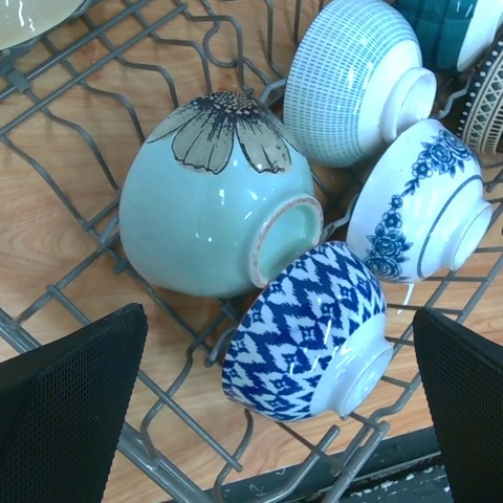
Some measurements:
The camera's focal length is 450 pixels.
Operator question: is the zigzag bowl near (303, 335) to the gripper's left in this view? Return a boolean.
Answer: false
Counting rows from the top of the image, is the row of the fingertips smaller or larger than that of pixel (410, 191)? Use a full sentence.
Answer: The row number is larger for the fingertips.
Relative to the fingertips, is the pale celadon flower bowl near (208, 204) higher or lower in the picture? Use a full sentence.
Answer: In the picture, the pale celadon flower bowl near (208, 204) appears higher than the fingertips.
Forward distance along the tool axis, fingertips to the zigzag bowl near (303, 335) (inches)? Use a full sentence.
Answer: In the gripper's forward direction, the gap from the tips to the zigzag bowl near (303, 335) measures 1.2 in.
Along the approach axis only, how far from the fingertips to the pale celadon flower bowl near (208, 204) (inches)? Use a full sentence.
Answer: To be level with the pale celadon flower bowl near (208, 204), the gripper must still advance 2.6 in.
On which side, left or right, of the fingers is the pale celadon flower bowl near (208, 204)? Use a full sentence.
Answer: The pale celadon flower bowl near (208, 204) is positioned to the gripper's left.
